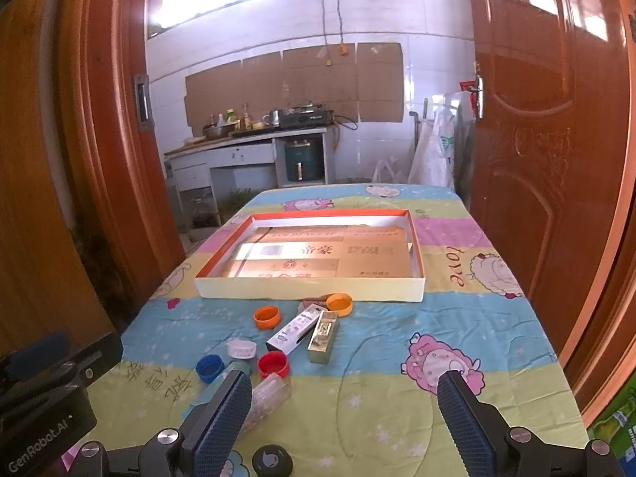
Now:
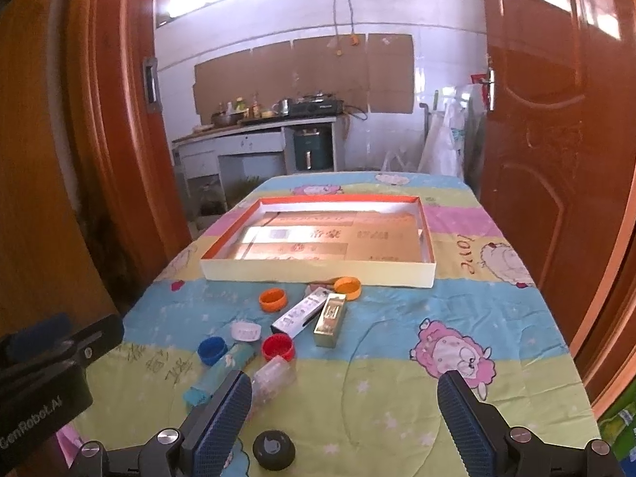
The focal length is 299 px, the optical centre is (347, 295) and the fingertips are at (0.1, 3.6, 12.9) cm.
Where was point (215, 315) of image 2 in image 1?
[211, 333]
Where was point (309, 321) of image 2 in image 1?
[302, 338]
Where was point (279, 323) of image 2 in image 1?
[274, 340]
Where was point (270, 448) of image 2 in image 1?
[268, 462]
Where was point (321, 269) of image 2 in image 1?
[313, 286]
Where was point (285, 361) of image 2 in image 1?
[280, 378]
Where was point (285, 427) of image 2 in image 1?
[281, 442]
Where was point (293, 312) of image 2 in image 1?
[286, 330]
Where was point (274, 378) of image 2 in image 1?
[270, 395]
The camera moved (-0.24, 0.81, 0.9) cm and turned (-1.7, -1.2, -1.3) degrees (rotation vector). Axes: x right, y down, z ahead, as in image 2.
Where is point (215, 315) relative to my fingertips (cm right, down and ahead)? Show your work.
Match in image 1: (211, 333)
Lens distortion: small
Corrected for the turn = (211, 333) rotated by (1.7, 1.2, 1.3) degrees = (218, 321)
Parallax in y = 321 - 315 = 6 px, too small to triangulate
Depth by eye ≈ 31.9 cm
Right of the camera ≈ -15.1 cm
Down from the camera ≈ 2.3 cm
Offset = (right, down, depth) - fingertips = (-15.1, 2.3, 31.9) - (0.1, 3.6, 12.9) = (-15.2, -1.3, 19.0) cm
Between the fingers? no
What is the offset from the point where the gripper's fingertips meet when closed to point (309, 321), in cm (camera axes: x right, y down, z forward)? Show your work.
Match in image 1: (302, 338)
Lens distortion: small
Corrected for the turn = (302, 338) rotated by (1.7, 1.2, 1.3) degrees = (308, 328)
Parallax in y = 328 - 321 = 7 px, too small to triangulate
Depth by eye ≈ 30.1 cm
Right of the camera = (x - centre x) × depth / focal length = (309 - 347) × 30.1 / 299 = -3.8 cm
Down from the camera = (y - centre y) × depth / focal length = (321 - 295) × 30.1 / 299 = 2.6 cm
Offset = (right, down, depth) - fingertips = (-3.8, 2.6, 30.1) - (0.1, 3.6, 12.9) = (-3.9, -1.0, 17.2) cm
Between the fingers? no
